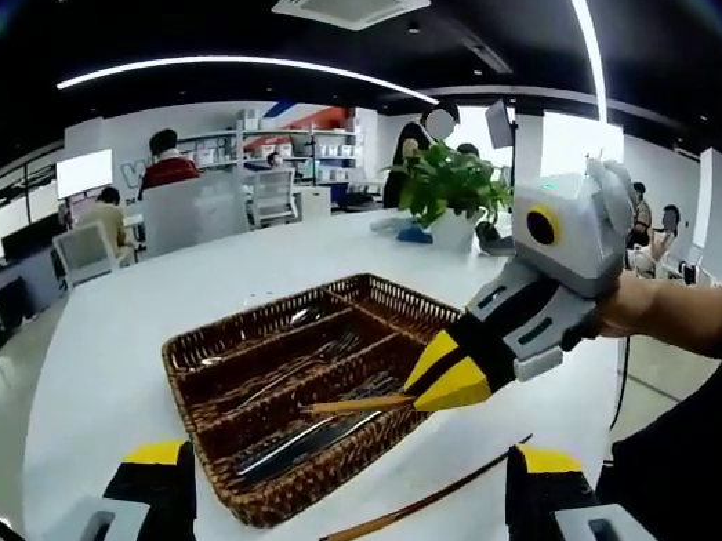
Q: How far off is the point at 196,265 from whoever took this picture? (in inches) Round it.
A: About 29 inches from the camera.
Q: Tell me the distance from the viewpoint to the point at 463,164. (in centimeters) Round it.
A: It's about 73 centimeters away.
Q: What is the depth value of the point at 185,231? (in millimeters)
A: Estimated at 1020 millimeters.
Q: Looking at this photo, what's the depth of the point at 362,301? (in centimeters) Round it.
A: Somewhere near 51 centimeters.
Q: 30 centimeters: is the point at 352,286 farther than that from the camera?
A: Yes.
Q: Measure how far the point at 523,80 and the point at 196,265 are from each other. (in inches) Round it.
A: Looks like 192 inches.
